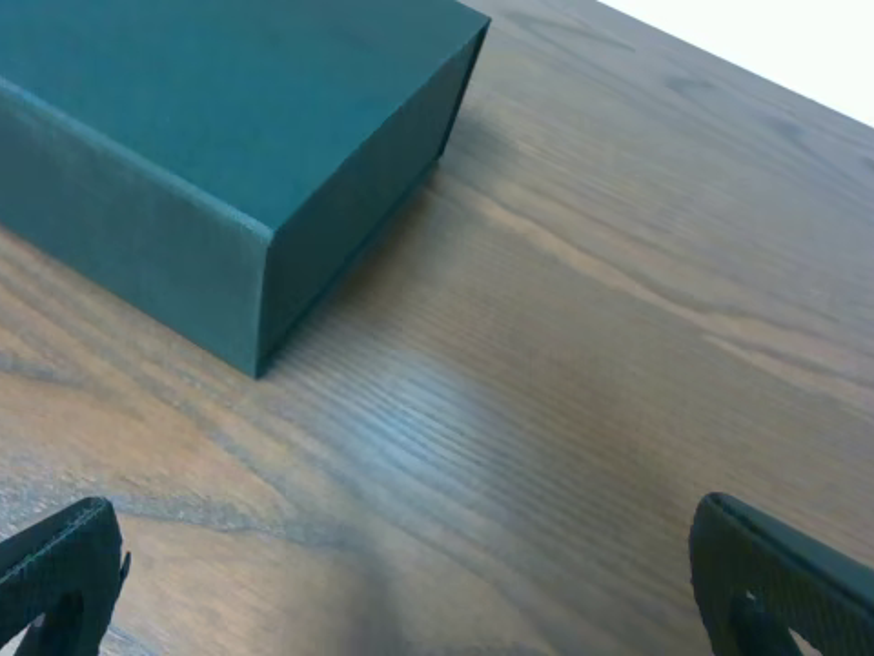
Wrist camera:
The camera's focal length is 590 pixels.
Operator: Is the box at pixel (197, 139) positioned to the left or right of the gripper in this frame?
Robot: left
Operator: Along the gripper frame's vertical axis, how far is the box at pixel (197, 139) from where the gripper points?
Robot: 4.8 cm up
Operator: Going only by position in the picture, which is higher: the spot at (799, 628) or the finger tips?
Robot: the finger tips
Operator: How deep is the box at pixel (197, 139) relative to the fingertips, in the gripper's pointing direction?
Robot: 11.5 cm
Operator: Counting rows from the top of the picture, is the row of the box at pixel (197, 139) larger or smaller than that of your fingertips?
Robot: smaller
